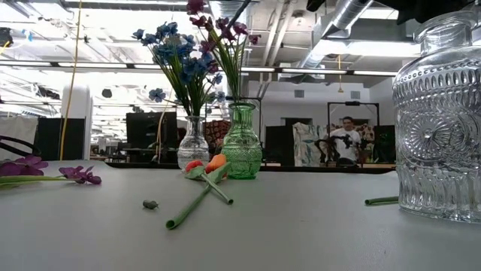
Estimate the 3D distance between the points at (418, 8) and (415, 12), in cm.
0.6
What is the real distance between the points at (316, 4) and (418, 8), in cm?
14.7
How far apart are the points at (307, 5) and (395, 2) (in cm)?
13.1
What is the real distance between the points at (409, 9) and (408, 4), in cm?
0.9
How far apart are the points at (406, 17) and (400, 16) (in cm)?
1.4
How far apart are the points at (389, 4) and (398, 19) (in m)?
0.027
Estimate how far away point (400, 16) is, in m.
0.374
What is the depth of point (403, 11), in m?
0.371
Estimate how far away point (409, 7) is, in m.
0.361
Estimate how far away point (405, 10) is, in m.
0.368
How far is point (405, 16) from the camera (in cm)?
36.5
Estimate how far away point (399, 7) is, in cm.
37.4
